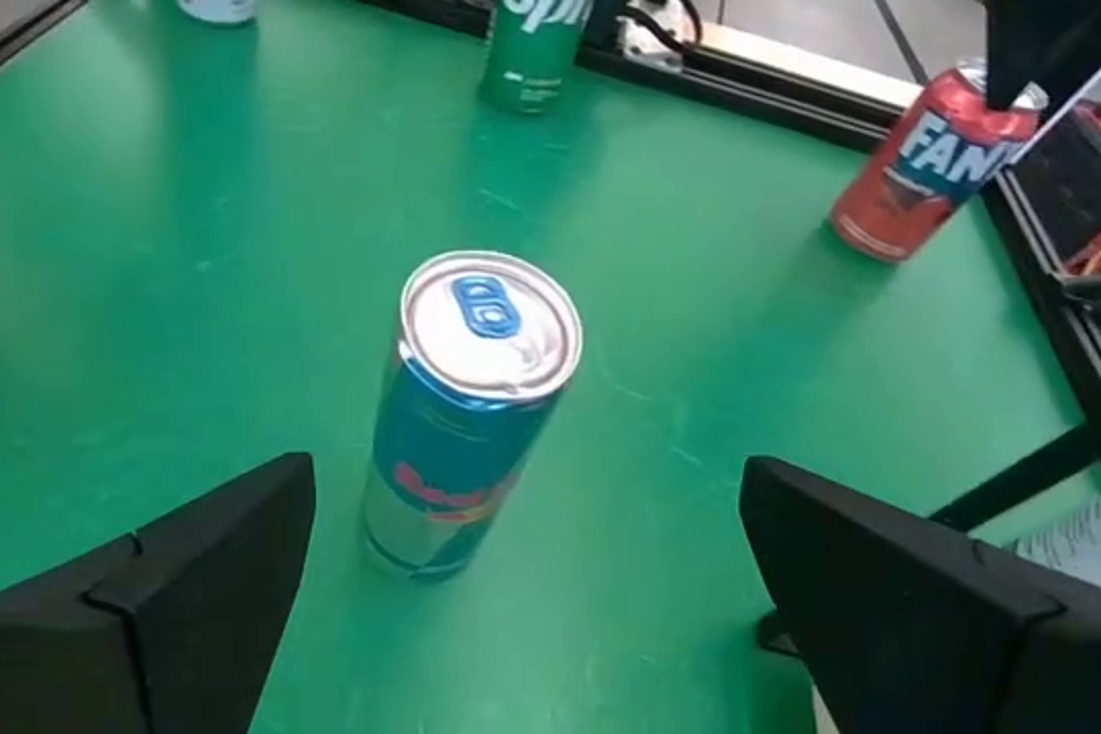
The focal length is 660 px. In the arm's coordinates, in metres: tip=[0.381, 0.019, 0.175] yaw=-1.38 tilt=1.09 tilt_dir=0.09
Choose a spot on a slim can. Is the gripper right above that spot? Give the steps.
Slim can: at (467, 414)
Going straight down, the gripper lands at: (407, 728)
Offset right in the image ≈ -0.002 m
Offset up in the image ≈ 0.046 m
Image right, in the arm's axes = (cos(yaw), sin(yaw)) = (cos(-1.38), sin(-1.38)) = (0.190, -0.982)
Image up, in the arm's axes = (-sin(yaw), cos(yaw)) = (0.982, 0.190)
Move = offset right × image right + offset up × image up = -0.002 × (0.190, -0.982) + 0.046 × (0.982, 0.190) = (0.045, 0.011) m
New position = tip + move = (0.381, 0.019) + (0.045, 0.011) = (0.426, 0.030) m
Distance to move = √(0.045² + 0.011²) = 0.046 m
Lined up (within 0.02 m)? 0.046 ≥ 0.02, so no
